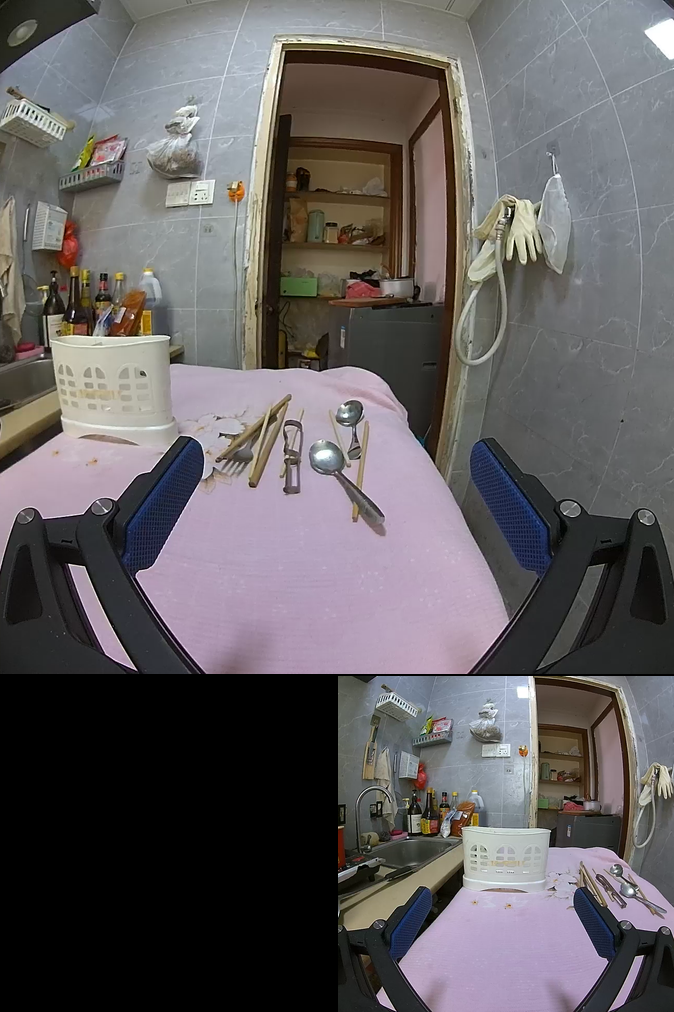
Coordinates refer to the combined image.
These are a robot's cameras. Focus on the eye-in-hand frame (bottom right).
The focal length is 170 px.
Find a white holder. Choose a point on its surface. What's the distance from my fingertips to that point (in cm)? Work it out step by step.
Where the fingertips would meet: pixel (500, 883), depth ≈ 13.1 cm
White holder: pixel (504, 858), depth ≈ 33.4 cm
Ahead = object depth − fingertip depth = 33.4 − 13.1 = 20.3 cm
Right of the fingertips ≈ 0.7 cm
Down from the fingertips ≈ 0.3 cm
Straight-line distance = √(ahead² + right² + down²) = √(20.3² + 0.7² + 0.3²) = 20.3 cm
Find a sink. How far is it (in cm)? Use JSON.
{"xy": [412, 851], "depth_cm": 79.8}
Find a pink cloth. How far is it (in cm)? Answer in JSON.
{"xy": [500, 943], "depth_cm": 19.9}
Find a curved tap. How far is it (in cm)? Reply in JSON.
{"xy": [358, 812], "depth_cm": 44.5}
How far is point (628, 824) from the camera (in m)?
0.939
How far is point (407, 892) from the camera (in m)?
0.305
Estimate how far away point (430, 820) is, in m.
0.840
